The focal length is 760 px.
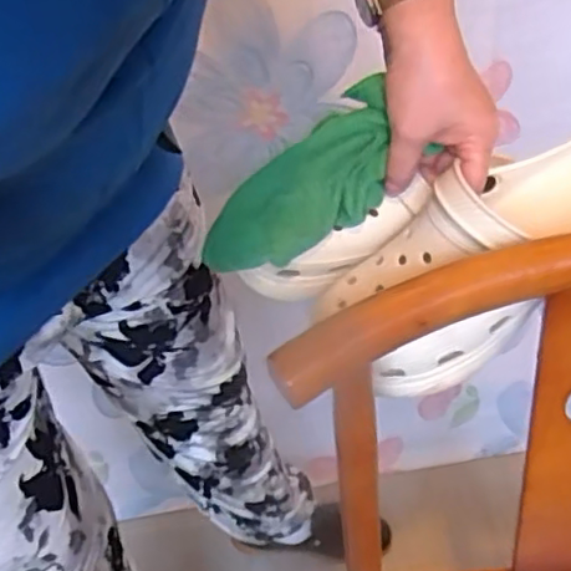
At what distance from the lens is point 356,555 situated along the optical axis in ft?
1.761

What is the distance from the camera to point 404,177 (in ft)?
1.617

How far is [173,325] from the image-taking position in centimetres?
65.1

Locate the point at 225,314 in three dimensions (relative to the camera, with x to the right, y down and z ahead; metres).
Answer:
(-0.055, 0.029, 0.718)

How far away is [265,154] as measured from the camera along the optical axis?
920 millimetres

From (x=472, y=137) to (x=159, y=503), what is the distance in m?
0.796

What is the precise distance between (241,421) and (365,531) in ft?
1.020

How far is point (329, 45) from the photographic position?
867 millimetres

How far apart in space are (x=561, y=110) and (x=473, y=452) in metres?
0.514

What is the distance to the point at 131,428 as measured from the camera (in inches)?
43.26

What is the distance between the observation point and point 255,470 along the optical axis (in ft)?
2.839

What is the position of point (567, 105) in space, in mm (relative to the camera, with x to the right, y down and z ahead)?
(339, -212, 917)

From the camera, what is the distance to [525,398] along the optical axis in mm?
1114

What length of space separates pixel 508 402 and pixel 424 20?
785 mm

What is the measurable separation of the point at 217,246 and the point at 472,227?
17.5 cm

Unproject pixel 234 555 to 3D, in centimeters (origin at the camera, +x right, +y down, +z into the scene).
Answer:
(-7.1, 38.0, 102.9)

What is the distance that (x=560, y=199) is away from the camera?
0.487 m
